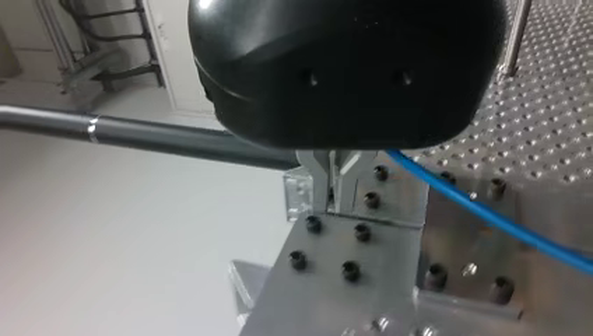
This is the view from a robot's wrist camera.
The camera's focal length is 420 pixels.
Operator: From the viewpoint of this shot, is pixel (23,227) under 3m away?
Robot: Yes
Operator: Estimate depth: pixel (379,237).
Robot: 0.25m
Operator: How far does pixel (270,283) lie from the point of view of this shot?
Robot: 0.22m
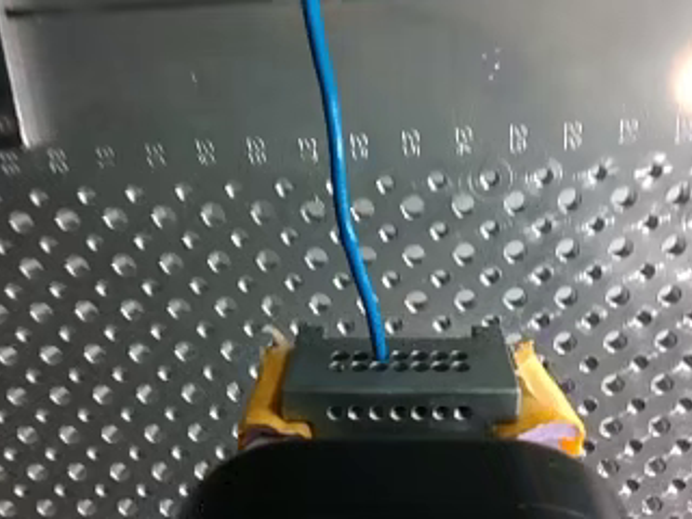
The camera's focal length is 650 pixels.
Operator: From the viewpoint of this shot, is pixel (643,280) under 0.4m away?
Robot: Yes
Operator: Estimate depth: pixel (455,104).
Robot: 0.24m
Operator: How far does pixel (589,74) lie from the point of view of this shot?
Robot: 0.23m
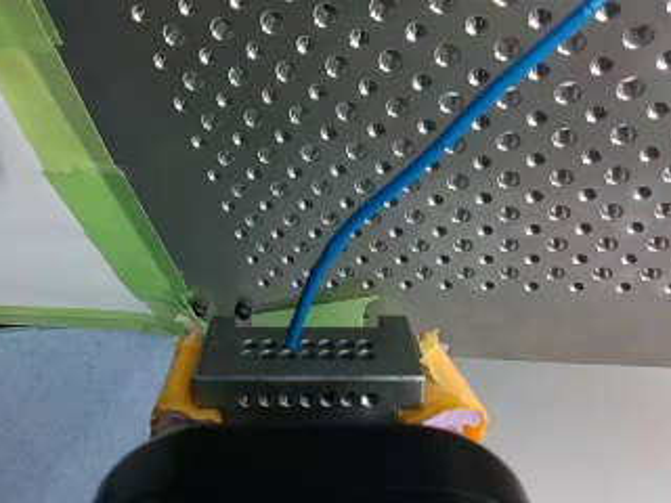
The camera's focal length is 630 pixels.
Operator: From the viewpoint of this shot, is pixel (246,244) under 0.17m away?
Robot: No
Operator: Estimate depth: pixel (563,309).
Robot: 0.33m
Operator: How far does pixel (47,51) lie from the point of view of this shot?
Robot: 0.26m
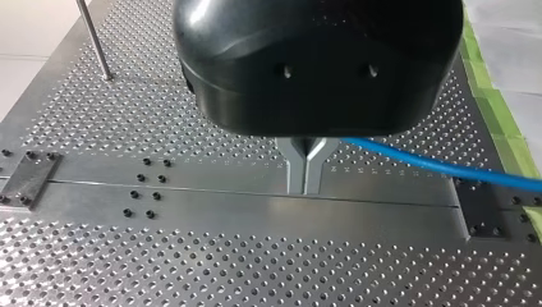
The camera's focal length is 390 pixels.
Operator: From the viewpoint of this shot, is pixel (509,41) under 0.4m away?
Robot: No
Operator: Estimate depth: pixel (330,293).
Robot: 0.45m
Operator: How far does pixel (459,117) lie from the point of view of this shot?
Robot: 0.65m
